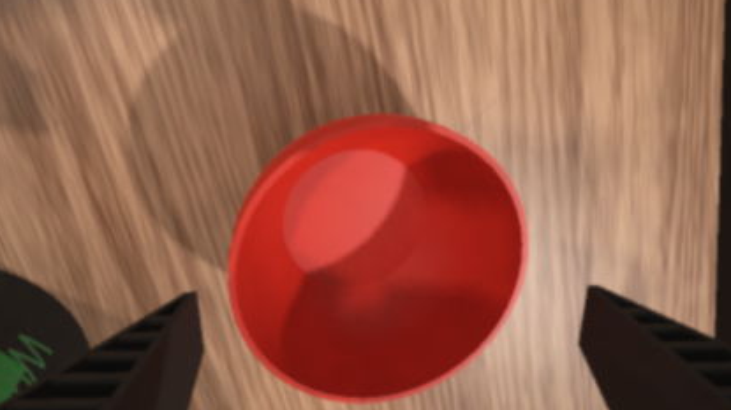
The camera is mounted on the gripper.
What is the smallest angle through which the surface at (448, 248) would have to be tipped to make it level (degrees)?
53

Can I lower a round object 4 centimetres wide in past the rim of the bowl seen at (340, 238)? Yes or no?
Yes.

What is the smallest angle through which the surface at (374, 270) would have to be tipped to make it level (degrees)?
1

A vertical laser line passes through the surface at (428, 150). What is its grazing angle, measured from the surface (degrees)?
32

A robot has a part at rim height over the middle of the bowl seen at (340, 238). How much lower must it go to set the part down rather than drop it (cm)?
4

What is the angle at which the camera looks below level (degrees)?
66

